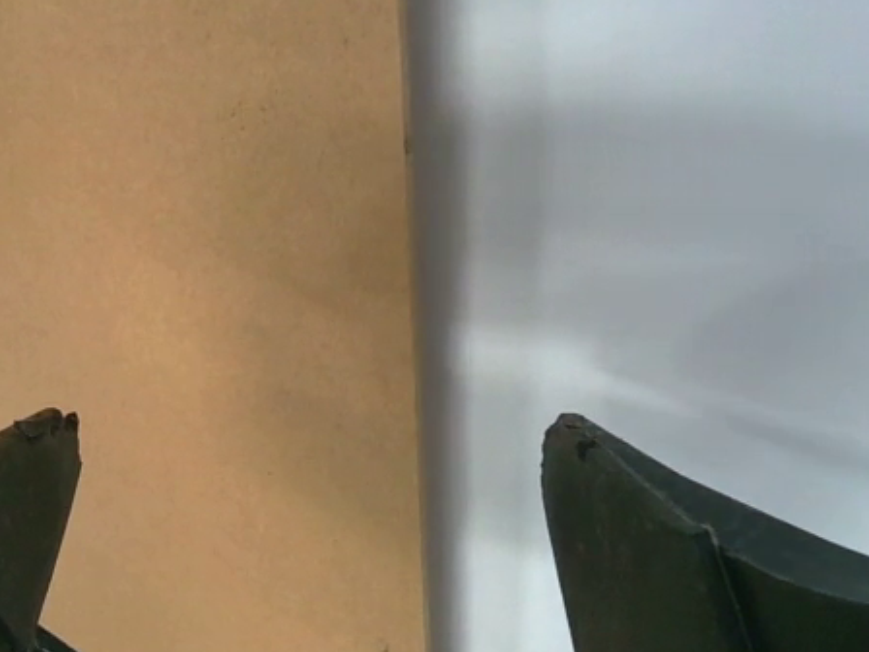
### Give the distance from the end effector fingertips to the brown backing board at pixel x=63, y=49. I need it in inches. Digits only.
4.3

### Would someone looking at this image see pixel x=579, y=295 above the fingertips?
yes

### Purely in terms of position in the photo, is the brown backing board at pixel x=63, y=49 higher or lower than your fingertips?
higher

